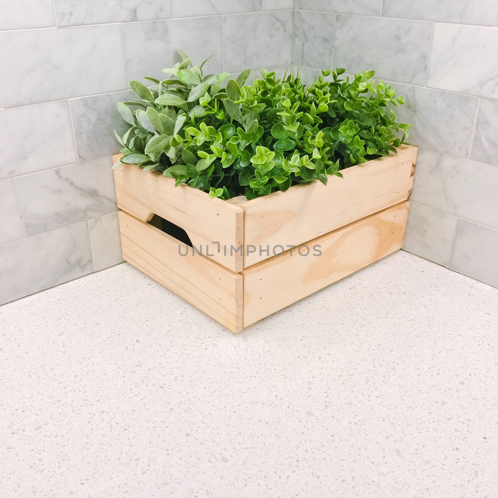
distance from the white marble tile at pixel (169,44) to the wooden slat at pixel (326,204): 31.0 centimetres
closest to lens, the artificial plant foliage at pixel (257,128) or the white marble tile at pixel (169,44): The artificial plant foliage
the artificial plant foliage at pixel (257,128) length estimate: 36.0 centimetres
